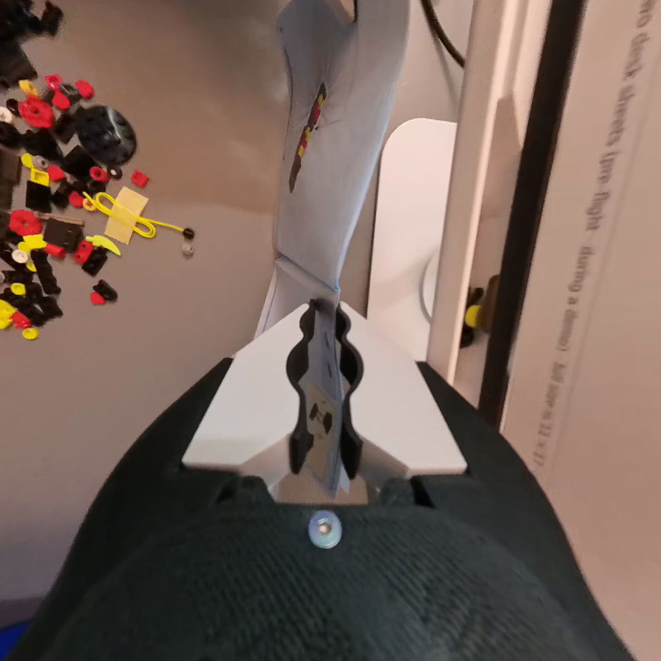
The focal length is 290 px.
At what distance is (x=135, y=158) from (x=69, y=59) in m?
0.059

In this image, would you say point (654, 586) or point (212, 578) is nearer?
point (212, 578)

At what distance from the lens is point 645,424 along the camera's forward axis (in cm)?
6.5

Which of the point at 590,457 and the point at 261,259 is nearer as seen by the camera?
the point at 590,457

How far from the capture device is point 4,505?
221 millimetres

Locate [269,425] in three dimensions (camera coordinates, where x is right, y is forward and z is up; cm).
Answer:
(-1.6, 7.2, -2.4)

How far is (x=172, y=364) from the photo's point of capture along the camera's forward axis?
0.219 meters

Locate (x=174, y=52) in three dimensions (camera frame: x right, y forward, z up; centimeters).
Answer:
(-9.7, 17.5, 17.2)

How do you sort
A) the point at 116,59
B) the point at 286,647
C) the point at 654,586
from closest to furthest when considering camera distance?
the point at 286,647 → the point at 654,586 → the point at 116,59

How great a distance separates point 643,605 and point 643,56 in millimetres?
120

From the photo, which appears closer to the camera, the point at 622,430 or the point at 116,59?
the point at 622,430

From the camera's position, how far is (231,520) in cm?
5.1

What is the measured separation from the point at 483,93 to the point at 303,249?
0.098 meters

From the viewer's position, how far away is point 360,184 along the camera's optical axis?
11.5cm

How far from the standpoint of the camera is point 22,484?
0.722 ft

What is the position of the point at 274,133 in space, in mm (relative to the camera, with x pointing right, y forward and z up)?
(-38, 195, 134)

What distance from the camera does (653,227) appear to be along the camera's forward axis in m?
0.061

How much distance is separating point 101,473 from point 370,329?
0.258 metres

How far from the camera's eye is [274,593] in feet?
0.140

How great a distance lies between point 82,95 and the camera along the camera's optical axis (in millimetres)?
170

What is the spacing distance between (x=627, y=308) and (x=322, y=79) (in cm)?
15.9

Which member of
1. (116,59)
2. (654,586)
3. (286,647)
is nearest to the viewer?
(286,647)

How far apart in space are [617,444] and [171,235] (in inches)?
9.40
